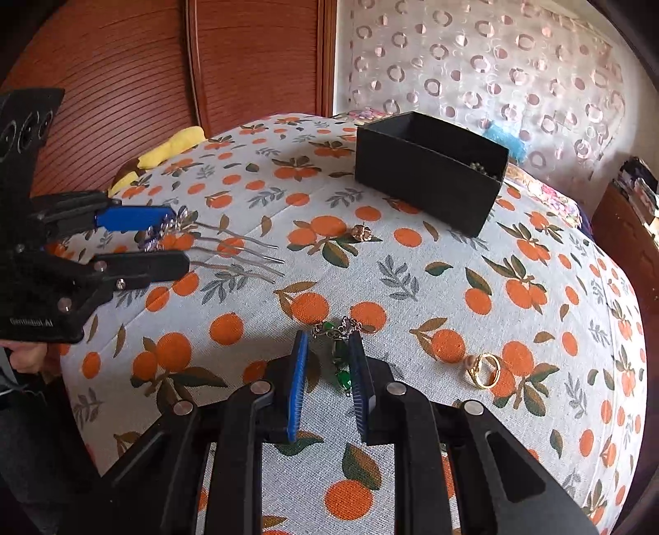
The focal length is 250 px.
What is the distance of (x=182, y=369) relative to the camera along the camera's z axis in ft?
0.38

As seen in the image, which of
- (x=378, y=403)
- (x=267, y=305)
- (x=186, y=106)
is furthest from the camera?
(x=186, y=106)

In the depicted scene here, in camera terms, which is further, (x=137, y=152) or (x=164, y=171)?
(x=137, y=152)

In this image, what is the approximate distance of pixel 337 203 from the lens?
208 millimetres

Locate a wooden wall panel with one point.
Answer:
(123, 82)

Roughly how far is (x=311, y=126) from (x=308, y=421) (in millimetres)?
391

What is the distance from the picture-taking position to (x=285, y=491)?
0.08 m

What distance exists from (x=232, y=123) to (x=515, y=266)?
40.01 inches

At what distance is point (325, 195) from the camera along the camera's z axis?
21.6 centimetres

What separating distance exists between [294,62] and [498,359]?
128.7 cm

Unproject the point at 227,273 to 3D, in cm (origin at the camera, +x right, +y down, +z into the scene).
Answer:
(-6.7, -0.2, 15.9)

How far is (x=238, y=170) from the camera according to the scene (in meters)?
0.25

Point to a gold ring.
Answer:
(483, 368)

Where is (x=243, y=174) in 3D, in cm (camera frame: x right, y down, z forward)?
(-9.1, -11.0, 24.5)

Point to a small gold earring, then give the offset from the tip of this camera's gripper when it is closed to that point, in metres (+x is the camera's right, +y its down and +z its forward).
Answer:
(362, 233), offset (0.023, -0.068, 0.047)

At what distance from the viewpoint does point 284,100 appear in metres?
0.95

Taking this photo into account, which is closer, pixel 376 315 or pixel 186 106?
pixel 376 315

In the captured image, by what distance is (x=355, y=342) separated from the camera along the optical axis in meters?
0.11

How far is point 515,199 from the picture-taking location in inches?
9.29

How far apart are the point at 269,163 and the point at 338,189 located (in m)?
0.10
